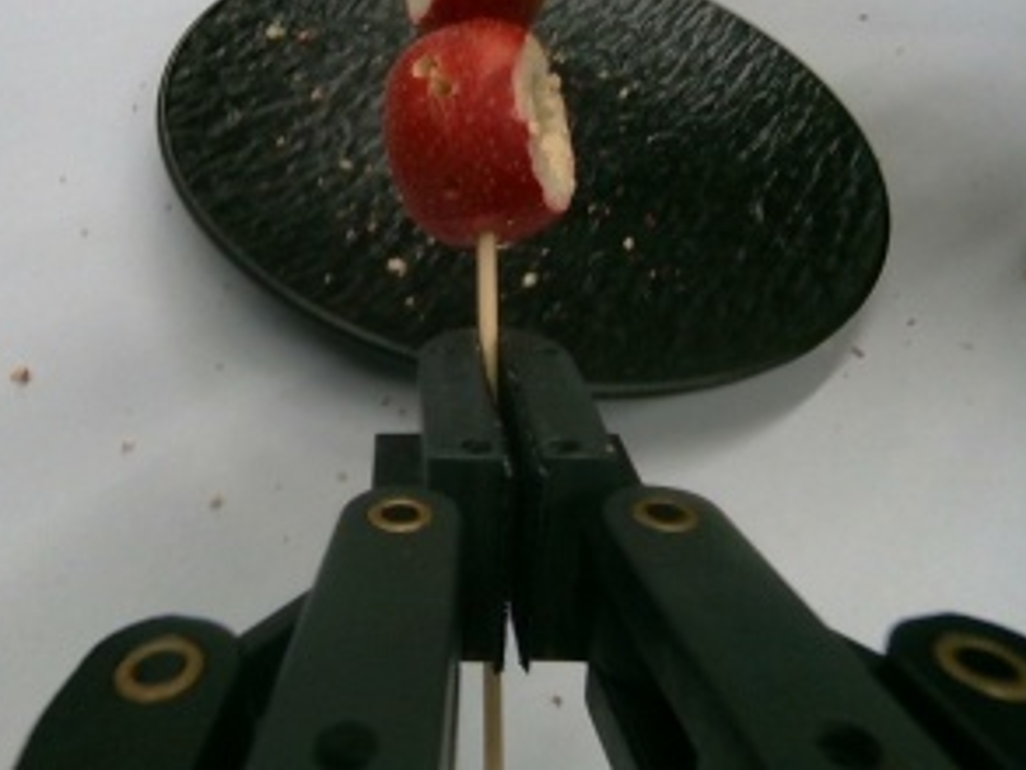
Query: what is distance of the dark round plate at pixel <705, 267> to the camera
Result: 7.9 inches.
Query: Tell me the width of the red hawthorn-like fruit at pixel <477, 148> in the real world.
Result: 0.9 inches.
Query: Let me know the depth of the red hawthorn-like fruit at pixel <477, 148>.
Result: 3.5 inches.
